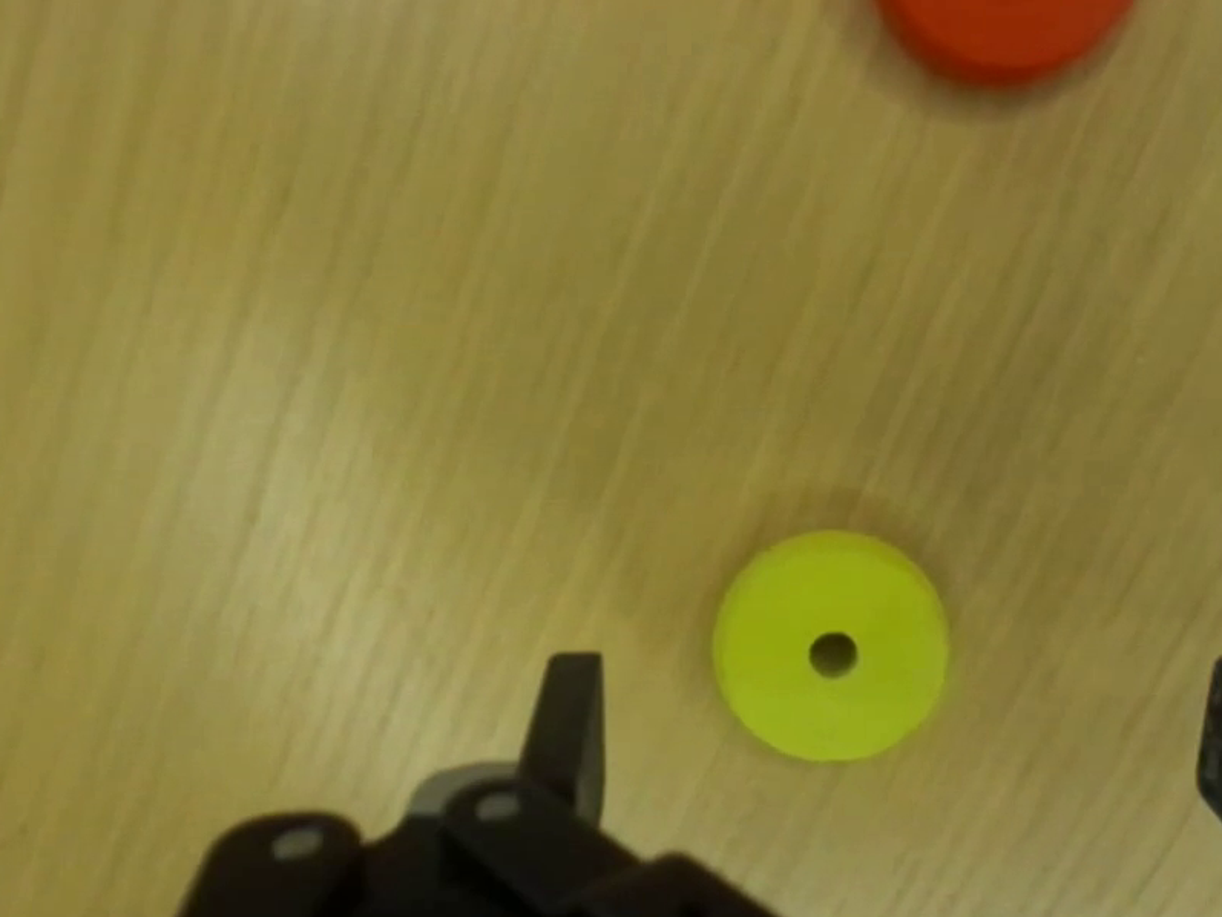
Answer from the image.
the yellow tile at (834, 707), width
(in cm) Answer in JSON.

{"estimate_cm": 3.6}

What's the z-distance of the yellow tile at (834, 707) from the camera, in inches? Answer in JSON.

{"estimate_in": 6.9}

